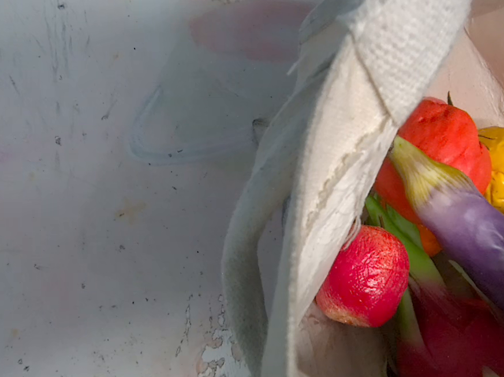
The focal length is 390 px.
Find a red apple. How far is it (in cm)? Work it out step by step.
Position in the image: (362, 289)
Opposite edges: (345, 323), (391, 235)
Size in the image = √((391 − 345)² + (323 − 235)²) = 99 px
Real size ≈ 5.0 cm
Distance from the camera = focal length × real size ÷ size in the image = 390 × 5.0 ÷ 99 = 19.7 cm
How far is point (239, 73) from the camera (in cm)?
37.8
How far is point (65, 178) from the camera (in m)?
0.323
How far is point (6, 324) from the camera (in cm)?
28.5
